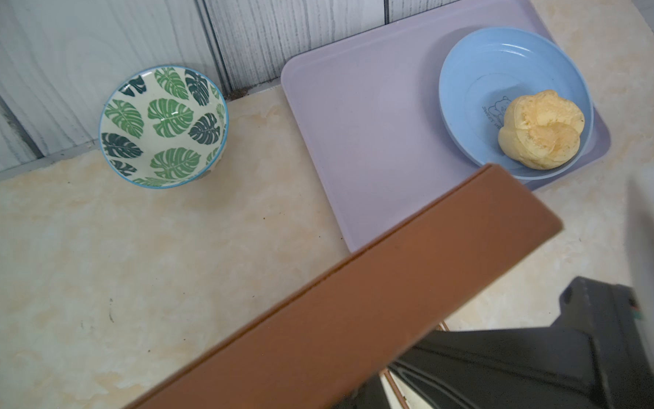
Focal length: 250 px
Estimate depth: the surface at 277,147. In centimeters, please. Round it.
31 cm

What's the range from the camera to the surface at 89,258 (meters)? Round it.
0.28 m

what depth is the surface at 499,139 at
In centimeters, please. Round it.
29 cm

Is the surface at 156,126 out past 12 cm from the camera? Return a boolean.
True

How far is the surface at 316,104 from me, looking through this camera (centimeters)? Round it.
32 cm

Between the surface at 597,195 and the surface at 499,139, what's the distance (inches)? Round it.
6 in

